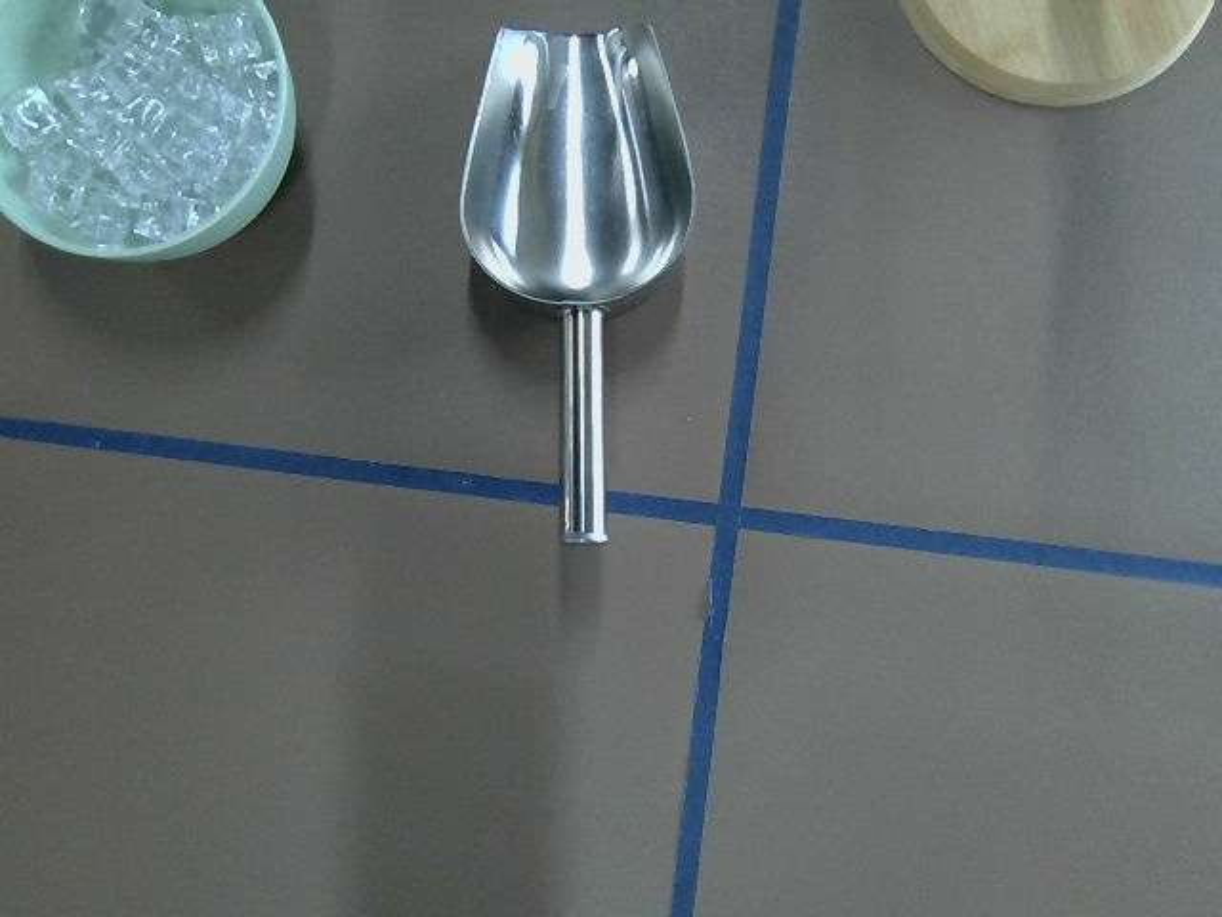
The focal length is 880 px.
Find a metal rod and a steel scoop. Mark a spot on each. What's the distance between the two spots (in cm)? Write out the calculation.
Metal rod: at (583, 486), depth ≈ 34.1 cm
Steel scoop: at (579, 195), depth ≈ 38.2 cm
Gap in the image plane ≈ 12.4 cm
Depth gap = 38.2 - 34.1 = 4.1 cm
Total distance = sqrt(gap in the image plane^2 + depth gap^2) = sqrt(12.4^2 + 4.1^2) = 13.1 cm
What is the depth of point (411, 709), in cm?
38.9
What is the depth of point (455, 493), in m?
0.396
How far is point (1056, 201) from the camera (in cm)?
40.1
